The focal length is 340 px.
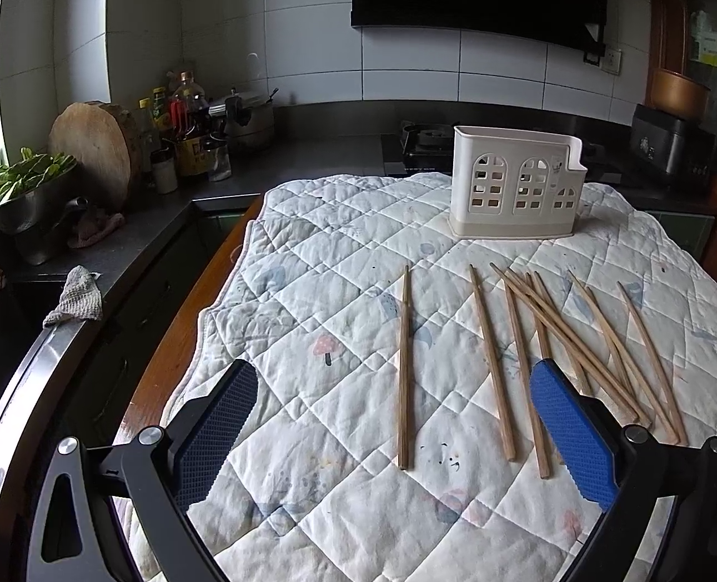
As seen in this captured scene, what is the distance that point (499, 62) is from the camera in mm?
915

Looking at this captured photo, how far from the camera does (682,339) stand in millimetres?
254

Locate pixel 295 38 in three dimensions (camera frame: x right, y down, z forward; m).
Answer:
(-0.238, -0.832, 0.904)

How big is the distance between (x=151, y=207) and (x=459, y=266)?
711 millimetres

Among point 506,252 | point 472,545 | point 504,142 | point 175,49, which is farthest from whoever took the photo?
point 175,49

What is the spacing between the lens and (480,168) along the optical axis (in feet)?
1.274

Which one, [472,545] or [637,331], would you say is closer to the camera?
[472,545]

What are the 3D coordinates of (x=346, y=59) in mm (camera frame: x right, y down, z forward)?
(-60, -764, 952)

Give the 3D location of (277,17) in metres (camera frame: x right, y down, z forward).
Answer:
(-0.304, -0.901, 0.853)

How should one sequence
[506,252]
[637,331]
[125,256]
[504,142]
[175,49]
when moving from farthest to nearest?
[175,49] > [125,256] > [506,252] > [504,142] > [637,331]

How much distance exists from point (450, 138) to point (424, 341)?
0.702m

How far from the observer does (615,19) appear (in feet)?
2.304

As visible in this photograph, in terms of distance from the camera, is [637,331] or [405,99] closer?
[637,331]

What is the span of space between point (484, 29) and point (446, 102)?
301mm

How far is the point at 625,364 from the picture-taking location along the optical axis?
0.248 metres

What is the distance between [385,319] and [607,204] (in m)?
0.543

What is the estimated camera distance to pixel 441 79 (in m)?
0.978

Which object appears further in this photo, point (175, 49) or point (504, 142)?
point (175, 49)

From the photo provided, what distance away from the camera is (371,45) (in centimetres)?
91.7

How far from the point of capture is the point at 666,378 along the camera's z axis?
0.221 metres

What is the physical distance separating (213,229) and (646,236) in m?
0.903

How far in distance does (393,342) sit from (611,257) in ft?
1.149

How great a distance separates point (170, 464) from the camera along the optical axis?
65mm
